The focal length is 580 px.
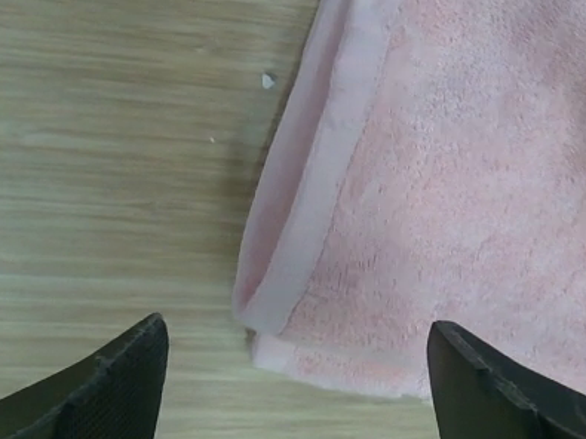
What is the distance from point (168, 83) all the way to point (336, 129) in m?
0.058

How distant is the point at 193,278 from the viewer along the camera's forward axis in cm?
21.4

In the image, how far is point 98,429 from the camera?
0.097 m

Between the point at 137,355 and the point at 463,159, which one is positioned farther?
the point at 463,159

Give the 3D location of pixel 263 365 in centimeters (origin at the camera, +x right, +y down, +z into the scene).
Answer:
(-1.1, 5.6, 22.0)

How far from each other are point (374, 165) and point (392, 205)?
1.5cm

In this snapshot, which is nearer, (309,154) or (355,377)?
(309,154)

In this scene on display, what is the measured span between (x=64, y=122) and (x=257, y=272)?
3.21 inches

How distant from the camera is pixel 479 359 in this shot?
112 mm

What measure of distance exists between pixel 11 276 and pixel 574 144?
0.671 feet

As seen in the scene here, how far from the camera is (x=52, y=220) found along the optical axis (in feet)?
0.667

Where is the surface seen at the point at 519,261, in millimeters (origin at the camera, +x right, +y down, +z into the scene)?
(86, 16, 217)

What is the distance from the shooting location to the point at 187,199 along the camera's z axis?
0.686 feet

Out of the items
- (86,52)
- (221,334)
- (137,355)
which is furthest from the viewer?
(221,334)

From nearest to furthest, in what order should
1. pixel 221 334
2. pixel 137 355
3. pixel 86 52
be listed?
pixel 137 355 < pixel 86 52 < pixel 221 334

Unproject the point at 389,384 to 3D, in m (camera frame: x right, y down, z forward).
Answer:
(0.038, 0.066, 0.226)

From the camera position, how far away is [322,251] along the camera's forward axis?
0.206m

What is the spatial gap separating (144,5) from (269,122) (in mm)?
55

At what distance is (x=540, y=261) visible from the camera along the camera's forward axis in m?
0.218

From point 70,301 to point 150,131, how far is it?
0.067 metres

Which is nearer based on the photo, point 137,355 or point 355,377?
point 137,355

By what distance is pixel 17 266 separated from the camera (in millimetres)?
204

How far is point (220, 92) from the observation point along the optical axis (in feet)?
0.671
